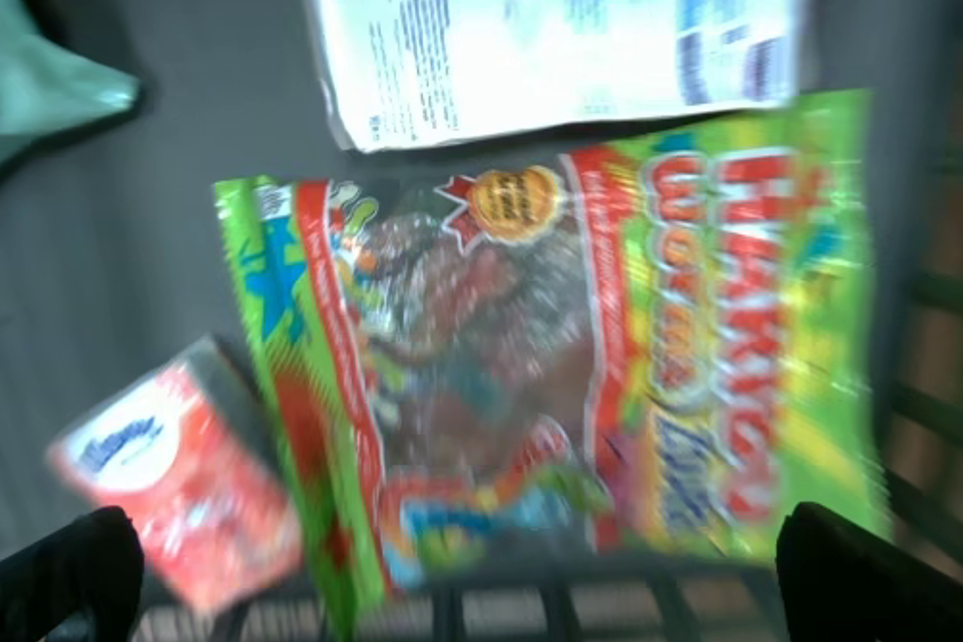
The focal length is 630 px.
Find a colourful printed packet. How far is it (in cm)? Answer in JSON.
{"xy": [558, 337], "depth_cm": 17.1}
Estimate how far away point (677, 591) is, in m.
0.20
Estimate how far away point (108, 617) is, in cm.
8.6
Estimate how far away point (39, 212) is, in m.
0.19
